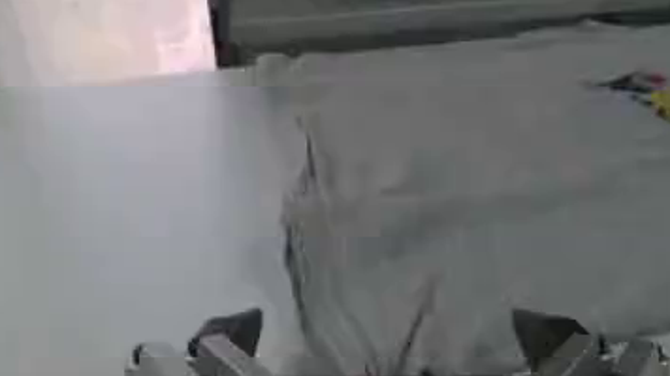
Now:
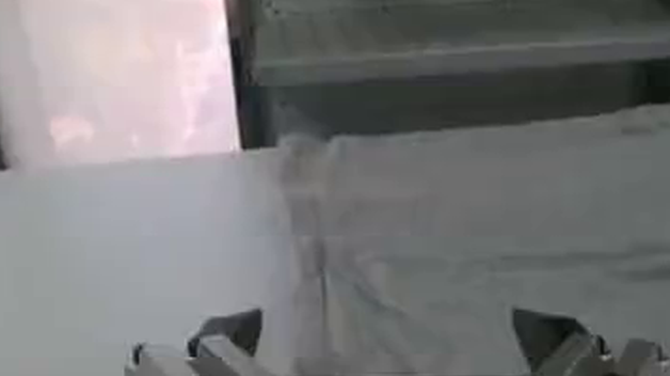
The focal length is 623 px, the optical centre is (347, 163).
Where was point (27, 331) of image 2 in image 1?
[73, 163]
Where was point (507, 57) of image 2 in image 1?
[455, 14]
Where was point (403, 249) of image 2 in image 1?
[337, 114]
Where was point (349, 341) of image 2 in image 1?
[294, 157]
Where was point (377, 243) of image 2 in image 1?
[319, 112]
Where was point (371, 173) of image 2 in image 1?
[319, 76]
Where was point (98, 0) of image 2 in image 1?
out of view
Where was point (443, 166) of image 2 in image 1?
[374, 70]
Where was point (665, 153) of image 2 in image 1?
[545, 58]
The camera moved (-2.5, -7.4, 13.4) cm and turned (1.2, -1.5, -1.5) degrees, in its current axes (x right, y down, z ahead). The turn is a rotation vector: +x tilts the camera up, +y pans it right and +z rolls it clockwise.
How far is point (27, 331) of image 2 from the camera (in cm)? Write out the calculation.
Match in image 1: (73, 163)
Lens distortion: small
Corrected for the turn = (73, 163) rotated by (-1.2, 1.5, 1.5) degrees = (92, 169)
Disparity in y = 169 - 331 = -162 px
Pixels from centre = 169 - 163 = 6 px
Depth = (focal length · move down - pixels from centre · move ahead) / disparity = (623 · (-7.4) - 6 · 13.4) / (-162) = (-4610.2 - 80.4) / (-162) = -4690.6 / (-162) = 29.0 cm
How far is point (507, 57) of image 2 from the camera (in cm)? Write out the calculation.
Match in image 1: (455, 14)
Lens distortion: small
Corrected for the turn = (455, 14) rotated by (-1.2, 1.5, 1.5) degrees = (475, 30)
Disparity in x = 475 - 507 = -32 px
Pixels from centre = 475 - 347 = 128 px
Depth = (focal length · move right - pixels from centre · move ahead) / disparity = (623 · (-2.5) - 128 · 13.4) / (-32) = (-1557.5 - 1715.2) / (-32) = -3272.7 / (-32) = 102.3 cm
